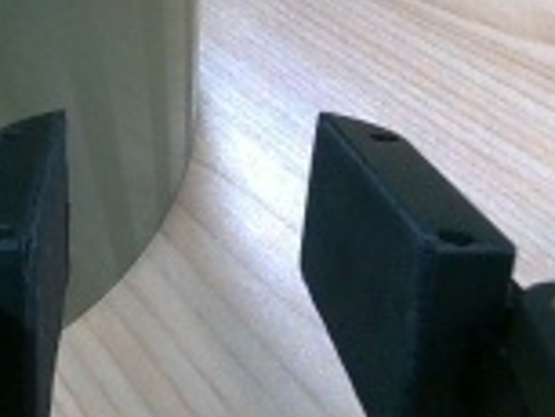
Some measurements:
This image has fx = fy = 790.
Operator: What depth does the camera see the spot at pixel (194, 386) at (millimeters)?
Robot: roughly 181 mm
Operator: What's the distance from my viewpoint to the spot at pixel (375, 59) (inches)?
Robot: roughly 8.9 in
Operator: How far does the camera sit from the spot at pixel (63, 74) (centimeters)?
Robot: roughly 11.0 cm
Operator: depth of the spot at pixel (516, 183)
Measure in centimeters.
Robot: roughly 20.7 cm
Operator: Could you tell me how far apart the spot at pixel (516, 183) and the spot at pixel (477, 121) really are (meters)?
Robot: roughly 0.020 m
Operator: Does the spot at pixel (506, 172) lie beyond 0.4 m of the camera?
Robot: no
